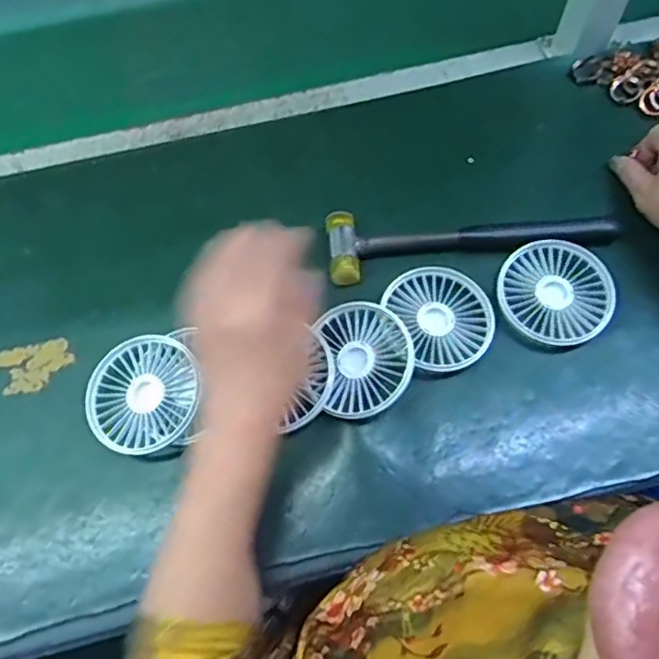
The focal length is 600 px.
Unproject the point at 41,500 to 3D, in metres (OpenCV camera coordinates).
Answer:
(-0.209, 0.124, 0.434)

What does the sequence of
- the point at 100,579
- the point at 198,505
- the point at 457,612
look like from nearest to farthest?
1. the point at 457,612
2. the point at 198,505
3. the point at 100,579

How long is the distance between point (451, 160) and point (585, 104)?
0.468 ft

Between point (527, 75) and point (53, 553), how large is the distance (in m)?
0.576

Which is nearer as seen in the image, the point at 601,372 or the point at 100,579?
the point at 100,579

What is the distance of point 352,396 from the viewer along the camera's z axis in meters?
0.445

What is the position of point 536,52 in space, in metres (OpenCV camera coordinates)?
(0.209, -0.279, 0.602)

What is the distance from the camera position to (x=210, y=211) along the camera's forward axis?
1.680 ft

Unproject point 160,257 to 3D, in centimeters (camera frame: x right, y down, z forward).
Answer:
(-14.3, -6.1, 50.8)

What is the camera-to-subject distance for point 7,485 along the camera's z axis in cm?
43.8

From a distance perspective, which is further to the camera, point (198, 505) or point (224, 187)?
point (224, 187)

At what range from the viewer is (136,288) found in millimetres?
501

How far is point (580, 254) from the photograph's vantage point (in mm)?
485

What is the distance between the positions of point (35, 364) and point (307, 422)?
22.5cm

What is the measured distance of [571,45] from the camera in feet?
1.995

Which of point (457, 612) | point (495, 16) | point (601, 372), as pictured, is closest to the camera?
point (457, 612)

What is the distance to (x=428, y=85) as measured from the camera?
22.86 inches

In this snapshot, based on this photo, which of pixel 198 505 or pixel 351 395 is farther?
pixel 351 395

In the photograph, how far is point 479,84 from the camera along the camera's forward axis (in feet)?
1.856

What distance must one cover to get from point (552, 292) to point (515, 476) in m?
0.153

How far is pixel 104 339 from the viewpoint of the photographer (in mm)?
483

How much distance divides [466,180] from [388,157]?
0.246ft

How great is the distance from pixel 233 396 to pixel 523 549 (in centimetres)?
18.4
